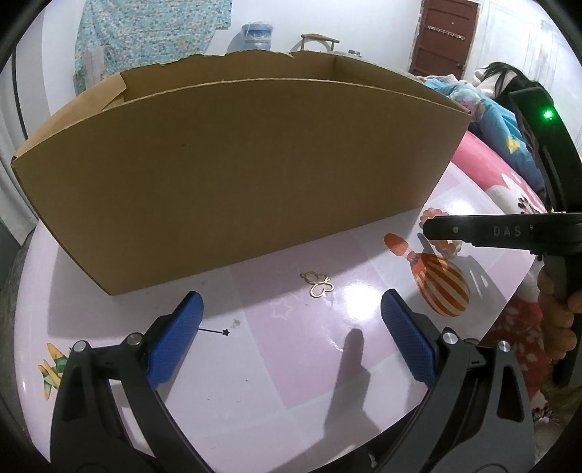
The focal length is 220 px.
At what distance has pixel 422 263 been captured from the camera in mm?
163

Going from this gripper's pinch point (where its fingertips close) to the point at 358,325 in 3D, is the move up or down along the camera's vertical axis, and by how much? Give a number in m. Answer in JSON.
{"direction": "down", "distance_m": 0.023}

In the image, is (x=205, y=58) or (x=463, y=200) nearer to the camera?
(x=205, y=58)

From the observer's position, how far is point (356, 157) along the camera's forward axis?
0.113 metres

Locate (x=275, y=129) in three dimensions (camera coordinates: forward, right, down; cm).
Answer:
(8.1, -0.7, -4.1)

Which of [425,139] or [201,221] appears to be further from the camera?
[425,139]

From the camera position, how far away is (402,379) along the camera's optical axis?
0.106 metres

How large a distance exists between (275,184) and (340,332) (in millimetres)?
94

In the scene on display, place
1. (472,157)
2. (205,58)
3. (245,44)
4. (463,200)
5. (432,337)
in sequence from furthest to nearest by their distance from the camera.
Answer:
(245,44) > (472,157) > (463,200) > (205,58) > (432,337)

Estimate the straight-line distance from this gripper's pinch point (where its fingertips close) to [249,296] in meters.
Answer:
0.027

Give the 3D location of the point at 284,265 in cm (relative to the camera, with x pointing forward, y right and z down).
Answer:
(15.1, -0.6, 2.2)

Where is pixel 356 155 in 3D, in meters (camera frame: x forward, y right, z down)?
(0.112, 0.034, -0.042)

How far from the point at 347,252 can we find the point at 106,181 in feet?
0.511

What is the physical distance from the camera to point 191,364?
10.1 cm

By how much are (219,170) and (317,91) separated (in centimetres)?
5.0

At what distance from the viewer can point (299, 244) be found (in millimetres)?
162

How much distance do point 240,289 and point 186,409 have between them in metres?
0.084

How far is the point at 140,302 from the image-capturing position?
11.8 cm

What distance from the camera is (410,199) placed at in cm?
18.6

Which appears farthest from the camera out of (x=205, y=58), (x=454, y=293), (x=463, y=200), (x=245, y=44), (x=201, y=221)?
(x=245, y=44)

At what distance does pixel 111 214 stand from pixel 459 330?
230 mm

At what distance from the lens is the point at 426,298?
143mm

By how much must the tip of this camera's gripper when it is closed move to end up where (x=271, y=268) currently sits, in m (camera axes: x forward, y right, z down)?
(0.018, -0.014, -0.011)

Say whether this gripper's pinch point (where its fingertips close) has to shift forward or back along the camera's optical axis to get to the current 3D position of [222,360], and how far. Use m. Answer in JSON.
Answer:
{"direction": "back", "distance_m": 0.024}

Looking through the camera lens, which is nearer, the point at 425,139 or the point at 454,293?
the point at 425,139

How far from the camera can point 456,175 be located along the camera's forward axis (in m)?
0.256

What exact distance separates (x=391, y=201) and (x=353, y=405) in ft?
0.502
